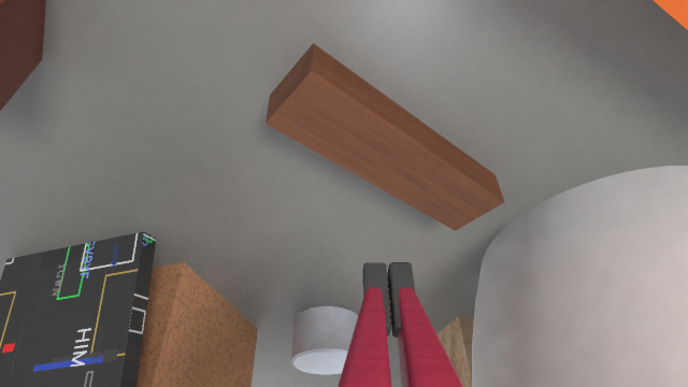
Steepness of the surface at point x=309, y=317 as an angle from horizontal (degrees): 90
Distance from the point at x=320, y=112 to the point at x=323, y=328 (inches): 6.9
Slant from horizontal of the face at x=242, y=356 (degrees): 90
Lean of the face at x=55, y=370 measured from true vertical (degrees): 13
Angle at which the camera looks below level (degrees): 41
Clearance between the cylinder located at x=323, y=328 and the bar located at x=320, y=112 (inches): 4.8
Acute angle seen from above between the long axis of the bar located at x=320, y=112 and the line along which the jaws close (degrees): 39
